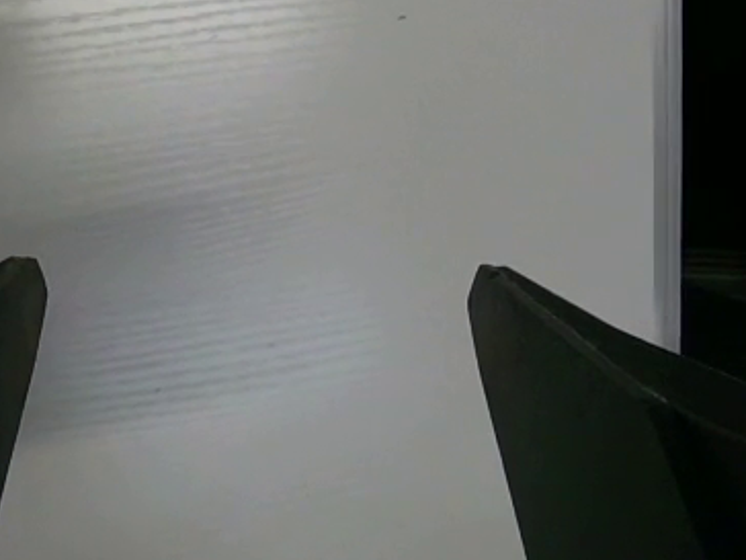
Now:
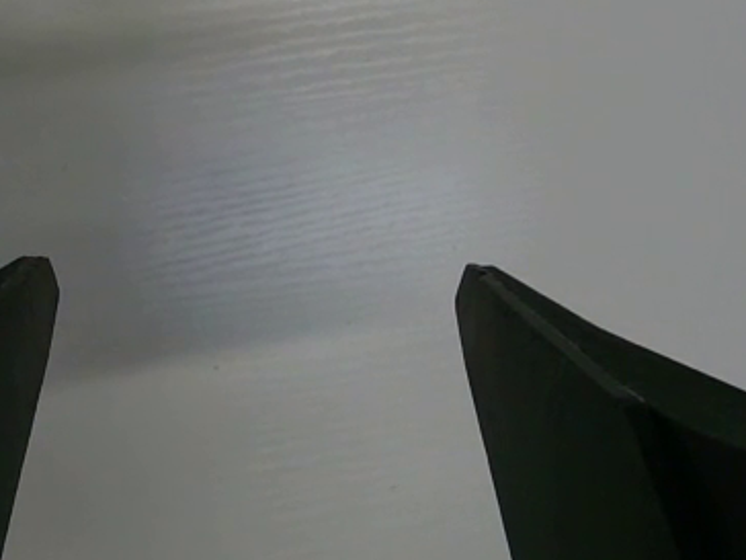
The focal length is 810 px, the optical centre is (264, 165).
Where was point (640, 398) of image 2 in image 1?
on the gripper
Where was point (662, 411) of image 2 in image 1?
on the gripper
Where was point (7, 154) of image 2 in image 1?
out of view
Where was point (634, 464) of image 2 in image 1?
on the gripper
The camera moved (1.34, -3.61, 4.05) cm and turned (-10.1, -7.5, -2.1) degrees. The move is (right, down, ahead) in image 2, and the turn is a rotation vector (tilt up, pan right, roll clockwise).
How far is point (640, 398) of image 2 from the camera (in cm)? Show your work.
Same point in image 1: it moves with the camera, so can't triangulate
Depth by eye ~ 8.3 cm
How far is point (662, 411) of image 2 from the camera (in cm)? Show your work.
Same point in image 1: it moves with the camera, so can't triangulate
Depth by eye ~ 7.9 cm
